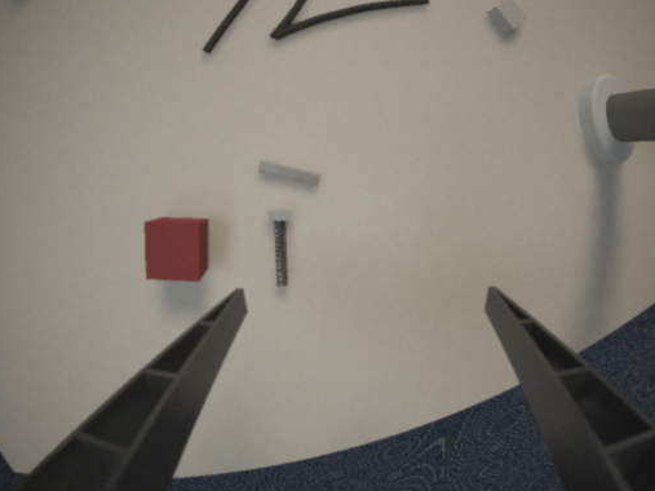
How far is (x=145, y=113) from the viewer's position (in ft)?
0.59

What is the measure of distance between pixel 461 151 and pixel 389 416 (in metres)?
0.21

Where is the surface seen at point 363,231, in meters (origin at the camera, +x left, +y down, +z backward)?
(-0.023, -0.009, -0.217)

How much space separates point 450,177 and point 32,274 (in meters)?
0.31

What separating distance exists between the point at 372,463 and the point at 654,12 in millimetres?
1649

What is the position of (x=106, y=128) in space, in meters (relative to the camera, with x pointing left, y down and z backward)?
(0.143, -0.074, -0.176)

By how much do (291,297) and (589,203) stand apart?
0.936ft

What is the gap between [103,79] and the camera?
0.17 m

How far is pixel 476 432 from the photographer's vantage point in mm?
1309

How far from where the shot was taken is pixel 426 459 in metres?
1.28

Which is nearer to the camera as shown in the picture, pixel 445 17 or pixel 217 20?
pixel 217 20

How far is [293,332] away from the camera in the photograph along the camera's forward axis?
22.0cm

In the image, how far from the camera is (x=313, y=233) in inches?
8.32

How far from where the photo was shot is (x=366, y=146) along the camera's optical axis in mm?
208

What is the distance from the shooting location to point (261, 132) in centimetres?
19.6
